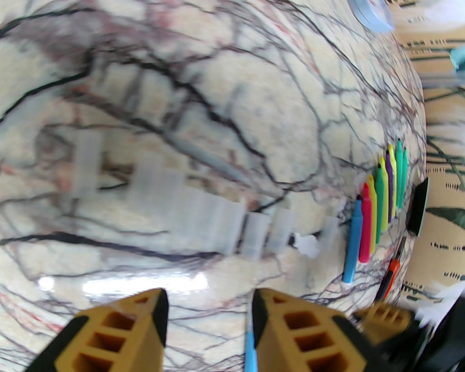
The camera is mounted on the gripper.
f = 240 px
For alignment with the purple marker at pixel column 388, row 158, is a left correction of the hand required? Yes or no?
No
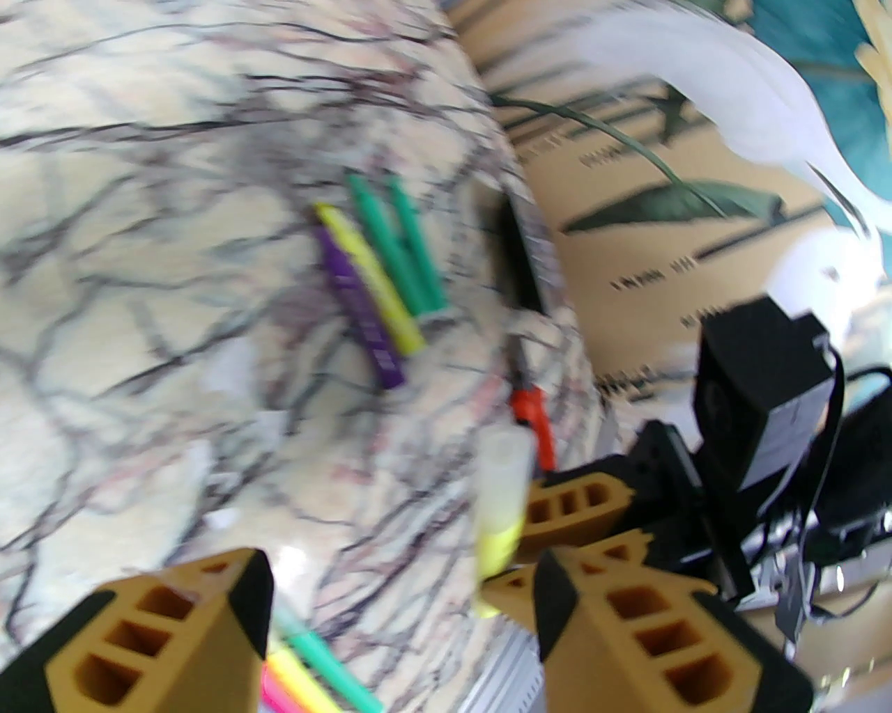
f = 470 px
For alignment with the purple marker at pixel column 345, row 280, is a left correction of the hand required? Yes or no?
Yes
